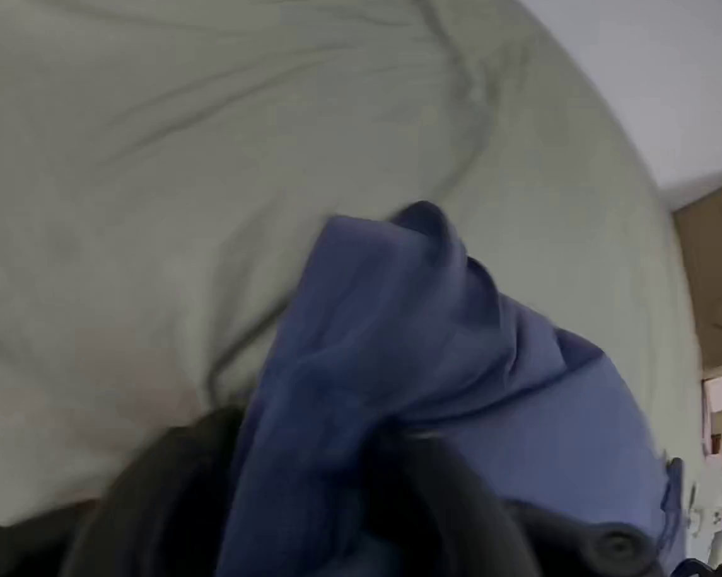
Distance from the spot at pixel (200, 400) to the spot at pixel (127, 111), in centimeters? 9.1 cm
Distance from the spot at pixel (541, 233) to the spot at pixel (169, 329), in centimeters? 21.3 cm
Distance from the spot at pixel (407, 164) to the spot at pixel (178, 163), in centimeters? 9.6 cm
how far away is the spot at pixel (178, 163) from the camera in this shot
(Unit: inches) 3.7 in
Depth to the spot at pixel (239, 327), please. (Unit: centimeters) 9.2 cm
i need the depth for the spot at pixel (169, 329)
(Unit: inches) 3.2 in
